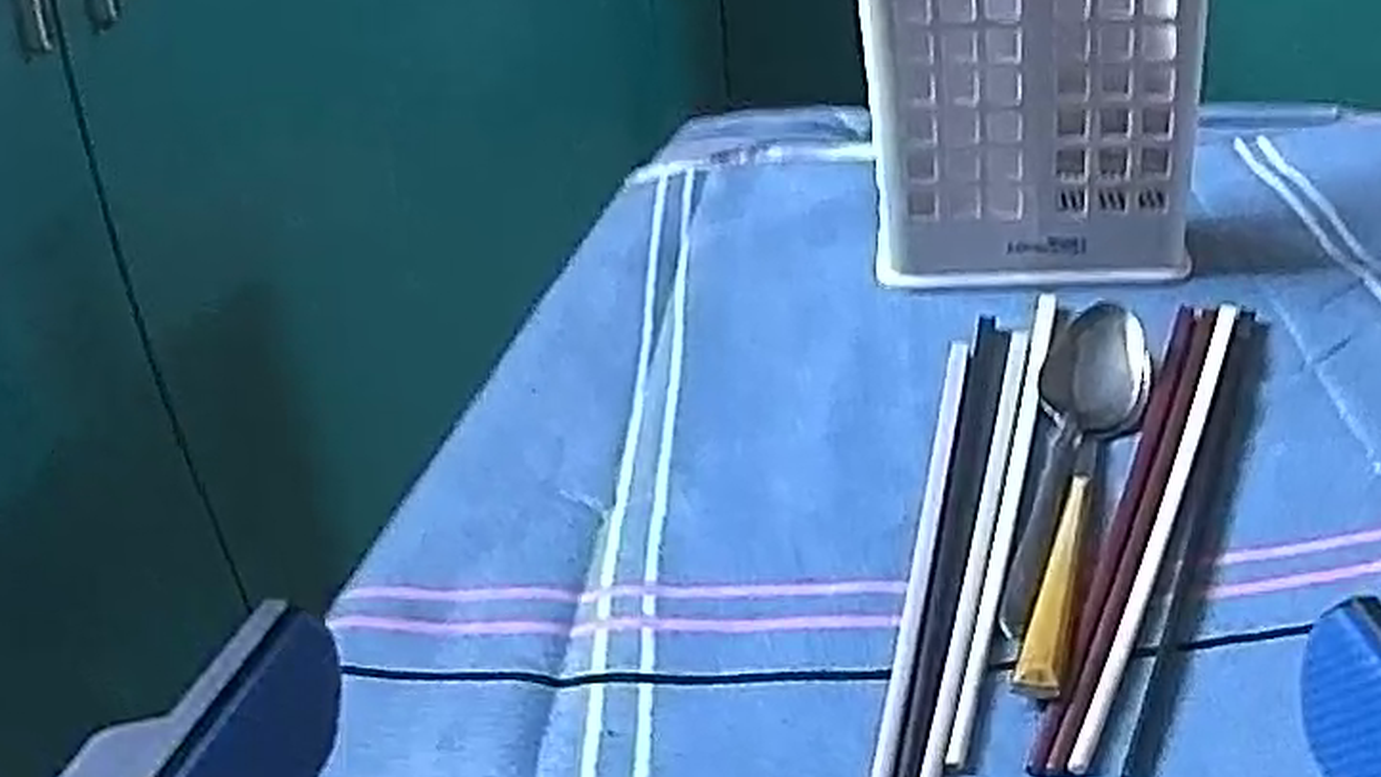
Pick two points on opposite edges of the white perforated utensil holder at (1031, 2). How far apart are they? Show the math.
Physical size ≈ 13.7 cm
Edges: (867, 76), (1200, 71)
Apparent size = √((1200 - 867)² + (76 - 71)²) = 333 px
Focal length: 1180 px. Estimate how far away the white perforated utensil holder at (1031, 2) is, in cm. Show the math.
Distance = focal length × physical size / apparent size = 1180 × 13.7 / 333 = 48.5 cm
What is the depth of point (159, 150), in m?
0.715
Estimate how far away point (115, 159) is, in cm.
67.4
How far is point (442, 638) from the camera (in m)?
0.326
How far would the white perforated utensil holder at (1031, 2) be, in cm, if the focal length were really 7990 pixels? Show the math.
Distance = focal length × physical size / apparent size = 7990 × 13.7 / 333 = 328.7 cm
